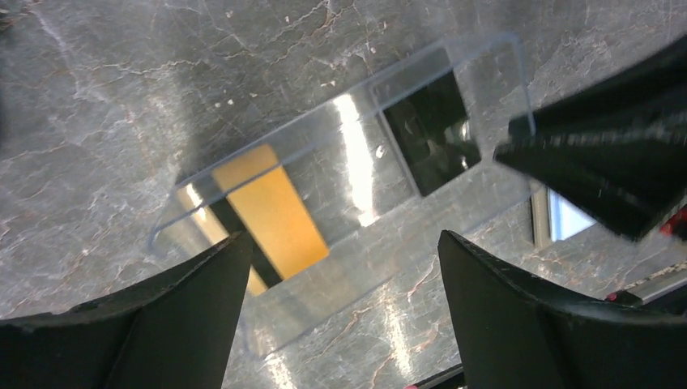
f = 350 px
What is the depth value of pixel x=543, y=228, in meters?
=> It's 0.305 m away.
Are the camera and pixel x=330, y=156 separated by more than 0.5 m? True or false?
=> False.
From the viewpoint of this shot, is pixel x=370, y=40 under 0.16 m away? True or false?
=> False.
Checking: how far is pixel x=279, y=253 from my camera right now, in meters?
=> Roughly 0.229 m.
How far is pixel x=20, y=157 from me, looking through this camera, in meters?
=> Depth: 0.177 m.
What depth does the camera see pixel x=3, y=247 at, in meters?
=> About 0.189 m.
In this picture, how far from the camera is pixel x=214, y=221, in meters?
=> 0.215 m, roughly.
